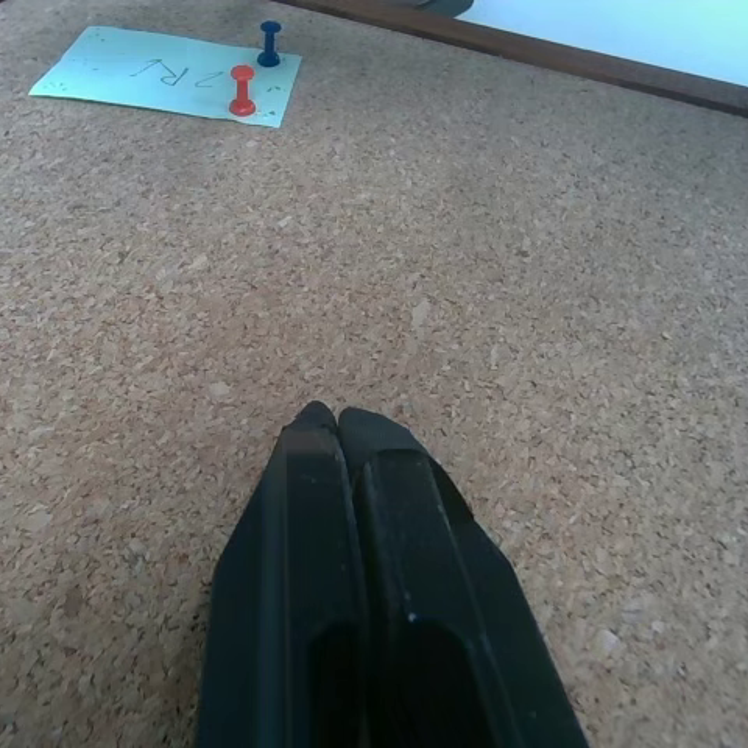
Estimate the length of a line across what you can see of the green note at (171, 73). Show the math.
True size: about 7.4 cm
Opposite edges: (61, 59), (290, 90)
Size in the image = sqrt((290 - 61)^2 + (90 - 59)^2) = 231 px
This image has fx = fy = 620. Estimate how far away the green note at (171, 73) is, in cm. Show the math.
Depth = focal length * true size / size in the image = 620 * 7.4 / 231 = 19.9 cm
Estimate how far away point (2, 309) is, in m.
0.122
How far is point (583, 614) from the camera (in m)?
0.090
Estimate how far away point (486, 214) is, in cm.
15.4
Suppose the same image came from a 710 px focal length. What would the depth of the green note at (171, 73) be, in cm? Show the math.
Depth = focal length * true size / size in the image = 710 * 7.4 / 231 = 22.7 cm
